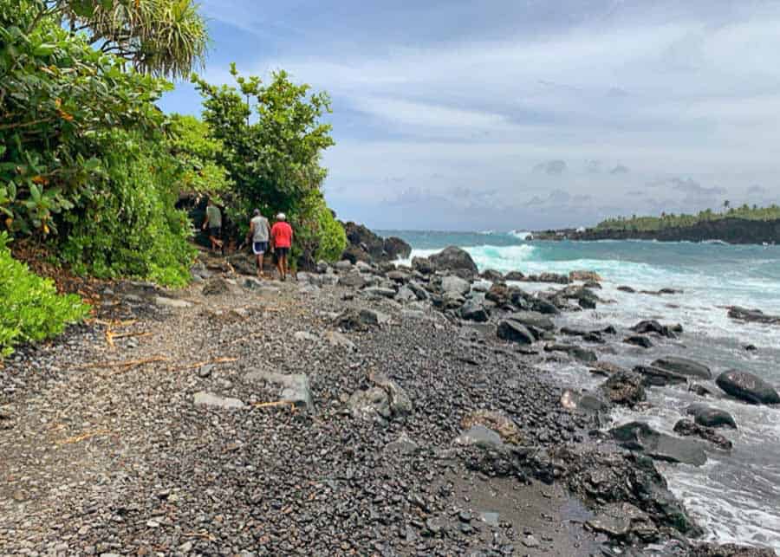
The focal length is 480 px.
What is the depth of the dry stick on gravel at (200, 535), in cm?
320.7
